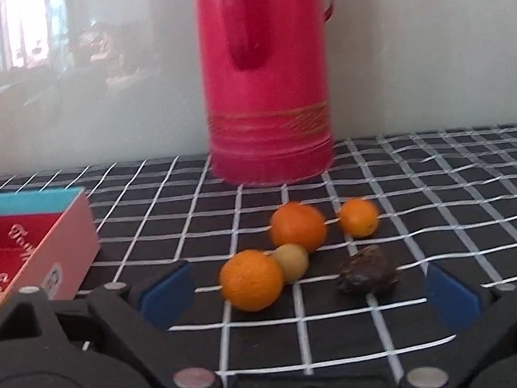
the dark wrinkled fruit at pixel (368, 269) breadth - 1.4 inches
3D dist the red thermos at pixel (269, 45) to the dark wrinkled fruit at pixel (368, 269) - 9.2 inches
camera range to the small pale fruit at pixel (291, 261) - 10.0 inches
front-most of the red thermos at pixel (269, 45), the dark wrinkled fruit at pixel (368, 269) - the dark wrinkled fruit
